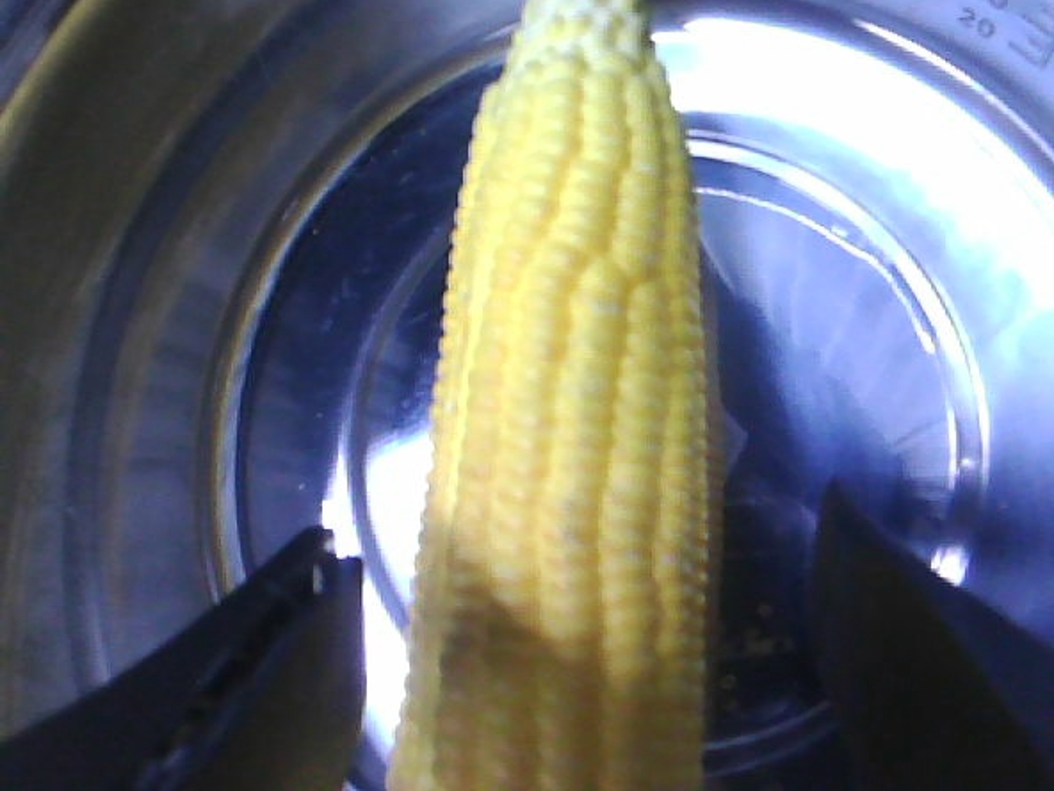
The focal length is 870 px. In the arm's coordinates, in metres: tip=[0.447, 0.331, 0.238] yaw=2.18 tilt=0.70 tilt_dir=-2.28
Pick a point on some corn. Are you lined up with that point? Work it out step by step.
Corn: pixel (559, 640)
Where the gripper would land if it went straight down: (586, 583)
Offset right in the picture ≈ -0.002 m
Offset up in the picture ≈ -0.007 m
Picture right, in the arm's axes = (cos(yaw), sin(yaw)) = (cos(2.18), sin(2.18)) = (-0.572, 0.820)
Picture up, in the arm's axes = (-sin(yaw), cos(yaw)) = (-0.820, -0.572)
Move = offset right × picture right + offset up × picture up = -0.002 × (-0.572, 0.820) + (-0.007) × (-0.820, -0.572) = (0.007, 0.002) m
Target = tip + move = (0.447, 0.331) + (0.007, 0.002) = (0.454, 0.333) m
Distance to move = √(0.007² + 0.002²) = 0.007 m
Lined up (within 0.02 m)? 0.007 < 0.02, so yes
